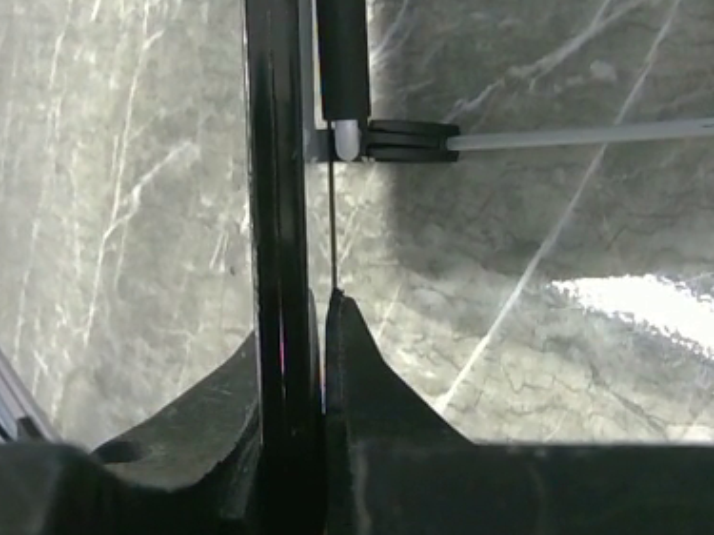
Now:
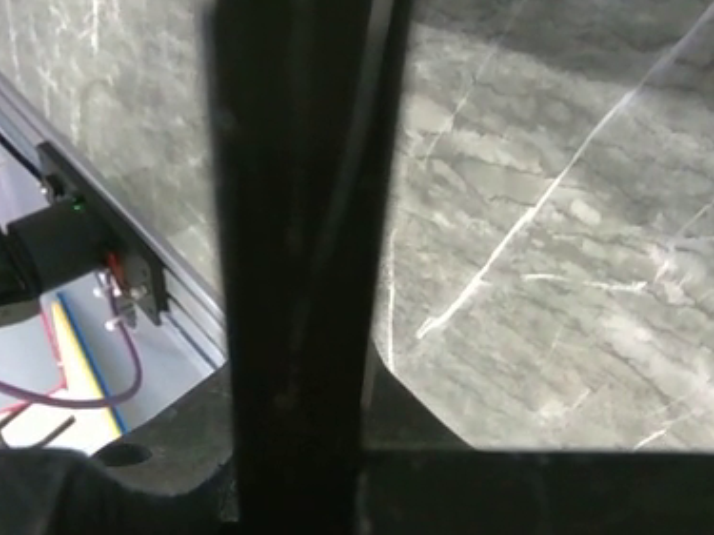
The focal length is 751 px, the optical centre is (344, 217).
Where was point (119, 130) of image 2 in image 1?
[91, 413]
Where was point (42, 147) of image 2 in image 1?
[22, 421]
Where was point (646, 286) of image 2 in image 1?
out of view
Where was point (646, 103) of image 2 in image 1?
hidden
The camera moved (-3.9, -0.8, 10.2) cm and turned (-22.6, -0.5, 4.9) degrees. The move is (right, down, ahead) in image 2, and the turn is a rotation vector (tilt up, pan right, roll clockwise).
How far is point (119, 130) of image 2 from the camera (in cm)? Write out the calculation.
Same point in image 1: (91, 413)
Lens distortion: small
Without the rotation = (91, 413) rotated by (22.6, 0.5, -4.9) degrees = (110, 132)
Parallax in x = 110 - 119 = -9 px, too small to triangulate
Depth ≈ 50.3 cm
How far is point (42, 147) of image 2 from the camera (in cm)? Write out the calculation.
Same point in image 1: (22, 421)
Lens distortion: small
Without the rotation = (22, 421) rotated by (22.6, 0.5, -4.9) degrees = (46, 145)
Parallax in x = 46 - 42 = 4 px, too small to triangulate
Depth ≈ 63.8 cm
